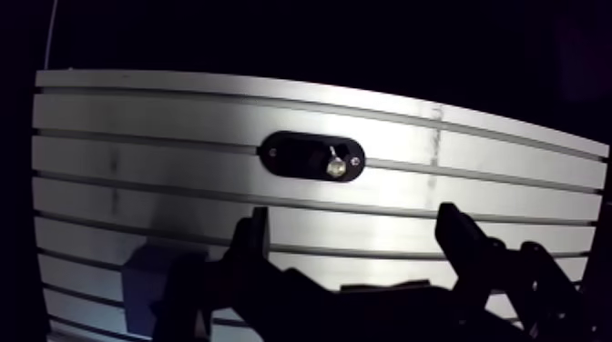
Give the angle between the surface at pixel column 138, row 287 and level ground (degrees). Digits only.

2

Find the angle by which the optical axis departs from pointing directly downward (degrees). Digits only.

8

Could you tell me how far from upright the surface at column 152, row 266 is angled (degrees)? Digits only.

3

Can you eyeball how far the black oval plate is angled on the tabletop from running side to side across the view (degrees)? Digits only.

5

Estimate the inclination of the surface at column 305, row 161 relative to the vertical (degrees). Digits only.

81

